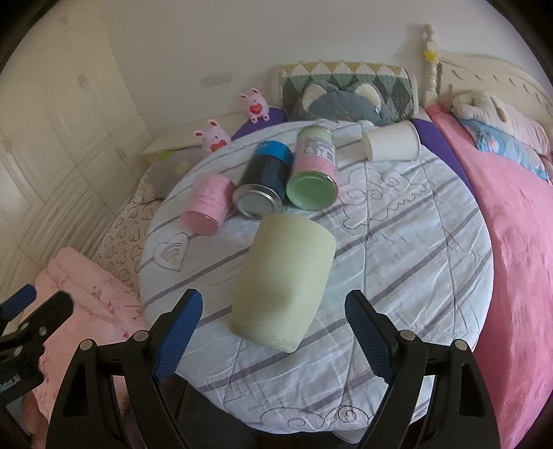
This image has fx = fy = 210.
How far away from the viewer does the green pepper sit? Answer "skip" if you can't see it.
skip
Where in the image can you see a pink-green can? Answer "skip" if you can't see it.
[315, 173]
Depth of the spot at [333, 391] from the viewer?
Roughly 5.6 in
How much distance separates the camera from the pink can at [207, 204]? Answer "skip" if you can't see it.
Roughly 10.0 in
